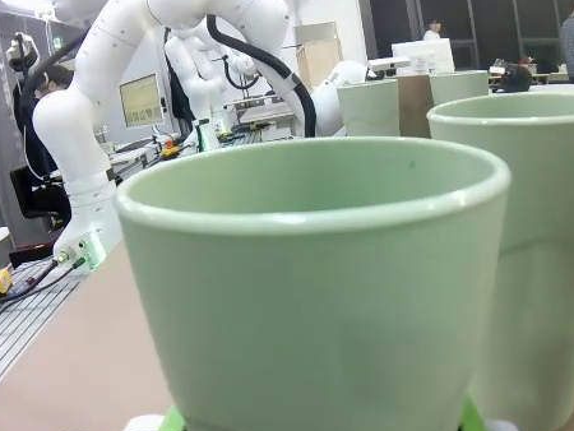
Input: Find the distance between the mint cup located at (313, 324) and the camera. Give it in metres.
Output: Roughly 0.059 m.
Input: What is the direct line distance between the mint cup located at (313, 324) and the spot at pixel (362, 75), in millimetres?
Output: approx 894 mm
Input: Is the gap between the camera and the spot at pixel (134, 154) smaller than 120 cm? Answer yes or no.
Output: No.
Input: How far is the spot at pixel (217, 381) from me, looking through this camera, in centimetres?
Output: Close to 6.8 cm.
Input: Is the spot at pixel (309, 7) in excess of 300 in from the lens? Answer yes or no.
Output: No.
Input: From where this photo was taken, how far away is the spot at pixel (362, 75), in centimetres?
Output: 88.9 cm or so.
